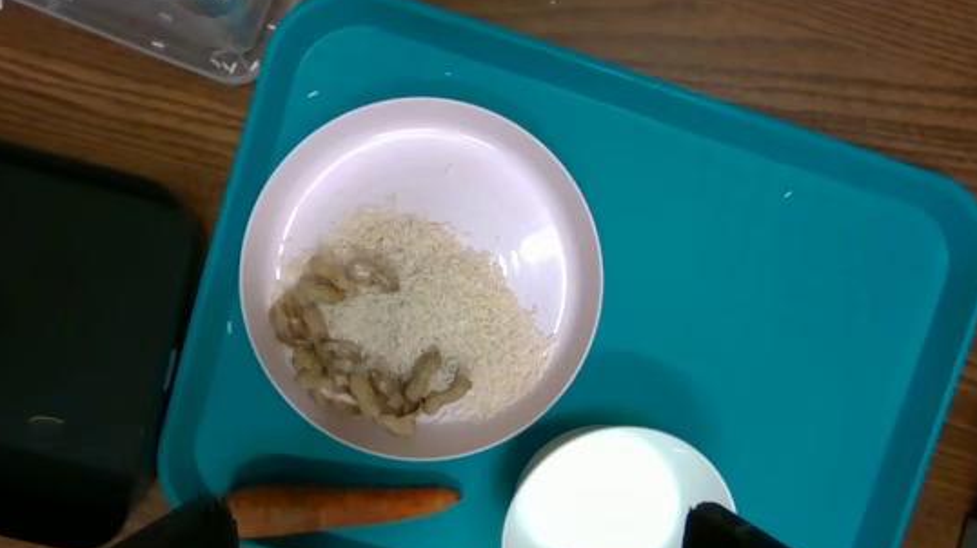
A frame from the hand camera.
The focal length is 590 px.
If you covered the left half of this photo with your hand, would most of the teal tray located at [799, 253] still be visible?
yes
To move the carrot closer to the middle of the picture, which way would it have to go, left or right?
right
